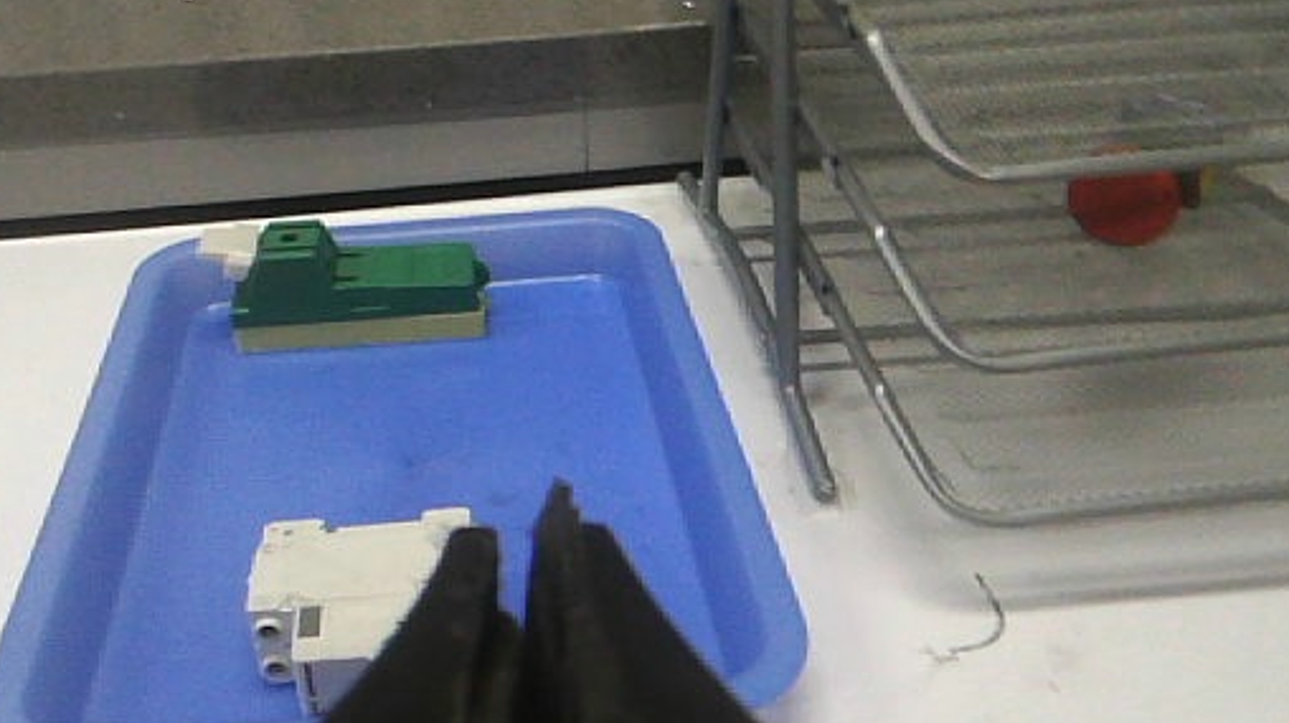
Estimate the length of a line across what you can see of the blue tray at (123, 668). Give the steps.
Physical size ≈ 25.6 cm
Opposite edges: (46, 518), (738, 456)
Apparent size = √((738 − 46)² + (518 − 456)²) = 695 px
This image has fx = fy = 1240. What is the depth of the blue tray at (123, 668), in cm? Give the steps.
Depth = focal length × physical size / apparent size = 1240 × 25.6 / 695 = 45.7 cm
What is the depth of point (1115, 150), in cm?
39.6
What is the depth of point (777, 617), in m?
0.400
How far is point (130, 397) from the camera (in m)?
0.528
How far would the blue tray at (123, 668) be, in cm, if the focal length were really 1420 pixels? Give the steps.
Depth = focal length × physical size / apparent size = 1420 × 25.6 / 695 = 52.3 cm
